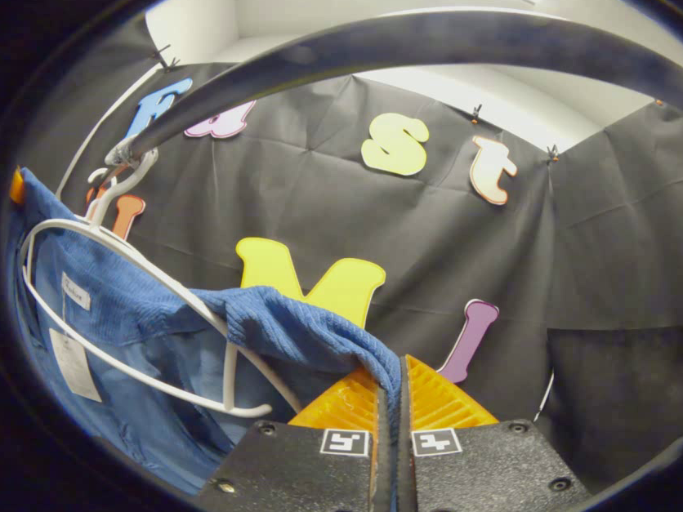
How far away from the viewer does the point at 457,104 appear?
0.812 metres

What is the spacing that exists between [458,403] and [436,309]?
1.893 feet

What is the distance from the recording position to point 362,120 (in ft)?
2.291

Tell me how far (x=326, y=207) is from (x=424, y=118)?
503 mm

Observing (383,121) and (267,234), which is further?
(383,121)

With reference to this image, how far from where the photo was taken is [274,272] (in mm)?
599

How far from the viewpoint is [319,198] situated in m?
0.636

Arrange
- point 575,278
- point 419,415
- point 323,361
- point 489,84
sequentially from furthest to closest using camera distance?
point 489,84 > point 575,278 > point 323,361 > point 419,415

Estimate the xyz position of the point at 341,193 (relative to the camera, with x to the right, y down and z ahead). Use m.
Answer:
(-0.003, -0.180, 0.645)

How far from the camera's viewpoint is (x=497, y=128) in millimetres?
791

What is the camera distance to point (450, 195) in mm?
678

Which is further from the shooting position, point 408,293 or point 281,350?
point 408,293

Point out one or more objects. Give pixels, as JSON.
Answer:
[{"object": "garment", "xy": [136, 322]}]

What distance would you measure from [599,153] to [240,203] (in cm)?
117.7

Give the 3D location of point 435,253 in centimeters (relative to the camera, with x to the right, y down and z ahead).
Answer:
(23.8, -0.7, 63.8)

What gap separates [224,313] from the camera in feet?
0.505

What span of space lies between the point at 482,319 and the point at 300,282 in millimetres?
496

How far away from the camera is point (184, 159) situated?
0.599m
